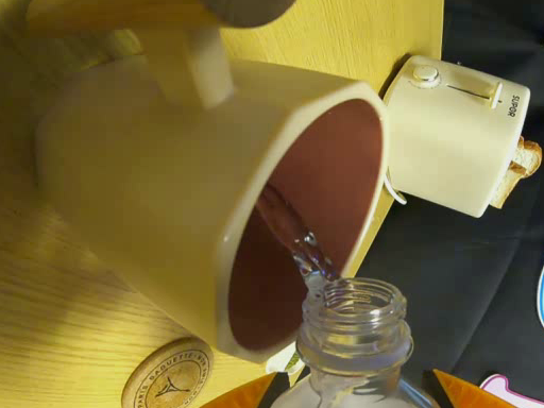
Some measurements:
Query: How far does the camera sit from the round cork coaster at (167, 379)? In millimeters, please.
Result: ~200 mm
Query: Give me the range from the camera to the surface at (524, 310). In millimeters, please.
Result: ~455 mm
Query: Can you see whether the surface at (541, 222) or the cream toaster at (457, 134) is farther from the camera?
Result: The surface at (541, 222)
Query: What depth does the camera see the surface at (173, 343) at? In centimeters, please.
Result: ~20.4 cm
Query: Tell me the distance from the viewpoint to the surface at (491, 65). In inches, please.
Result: ~29.1 in
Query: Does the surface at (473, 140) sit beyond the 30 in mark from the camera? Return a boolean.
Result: False
